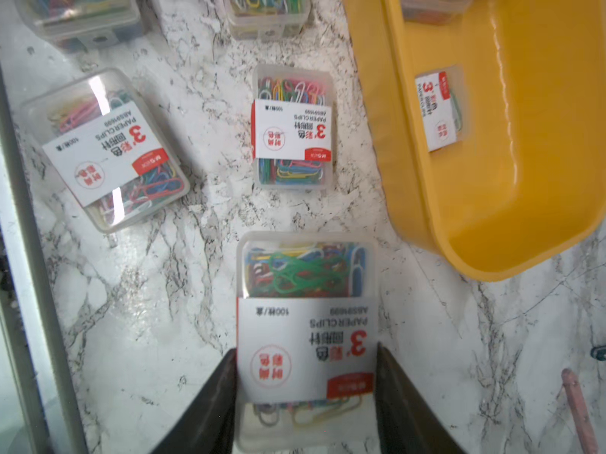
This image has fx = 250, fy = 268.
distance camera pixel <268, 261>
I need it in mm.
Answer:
82 mm
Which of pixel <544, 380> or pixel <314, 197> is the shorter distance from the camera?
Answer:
pixel <314, 197>
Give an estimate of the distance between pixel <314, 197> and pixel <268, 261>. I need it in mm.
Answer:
119 mm
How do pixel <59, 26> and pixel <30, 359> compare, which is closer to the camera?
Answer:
pixel <59, 26>
